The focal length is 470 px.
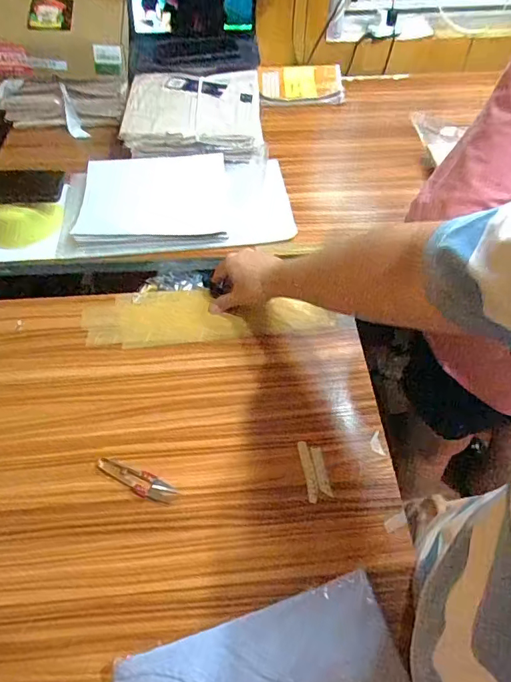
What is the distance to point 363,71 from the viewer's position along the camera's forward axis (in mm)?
1153

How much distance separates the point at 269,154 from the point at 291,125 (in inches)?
4.29

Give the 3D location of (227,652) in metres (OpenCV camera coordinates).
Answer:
(-0.025, 0.280, 0.422)

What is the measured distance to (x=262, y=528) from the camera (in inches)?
20.87

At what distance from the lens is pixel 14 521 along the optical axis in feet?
1.747

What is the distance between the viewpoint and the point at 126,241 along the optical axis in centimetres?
77.4

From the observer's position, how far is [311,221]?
2.732 ft

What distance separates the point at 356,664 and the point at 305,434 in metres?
0.250

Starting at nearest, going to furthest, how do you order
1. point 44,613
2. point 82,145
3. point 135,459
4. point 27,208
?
point 44,613, point 135,459, point 27,208, point 82,145

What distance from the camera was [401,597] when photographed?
49.0 centimetres

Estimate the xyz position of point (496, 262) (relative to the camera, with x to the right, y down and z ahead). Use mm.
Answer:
(149, -48, 289)

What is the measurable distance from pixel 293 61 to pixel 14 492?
1081 mm

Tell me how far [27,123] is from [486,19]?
107.1cm

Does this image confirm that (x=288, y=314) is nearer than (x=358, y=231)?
Yes

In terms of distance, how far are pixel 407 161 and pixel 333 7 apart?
40.6cm

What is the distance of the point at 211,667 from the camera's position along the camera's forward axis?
414 mm

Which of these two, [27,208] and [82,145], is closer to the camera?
[27,208]

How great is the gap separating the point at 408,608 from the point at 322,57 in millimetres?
1135

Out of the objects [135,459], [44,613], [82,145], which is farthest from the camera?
[82,145]

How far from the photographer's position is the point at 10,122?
0.963 meters

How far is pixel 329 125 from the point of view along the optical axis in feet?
3.279

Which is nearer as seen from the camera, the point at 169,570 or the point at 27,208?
the point at 169,570

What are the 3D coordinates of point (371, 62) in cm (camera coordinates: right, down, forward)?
(28.2, -67.5, 113.5)
